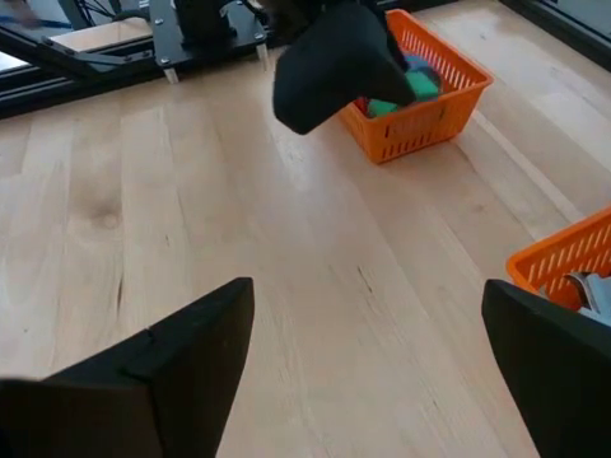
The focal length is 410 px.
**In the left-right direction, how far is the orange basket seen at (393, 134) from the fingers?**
3.6 centimetres right

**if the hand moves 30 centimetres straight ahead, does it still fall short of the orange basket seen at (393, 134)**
No

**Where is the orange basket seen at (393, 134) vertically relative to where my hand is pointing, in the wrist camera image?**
1.2 centimetres up

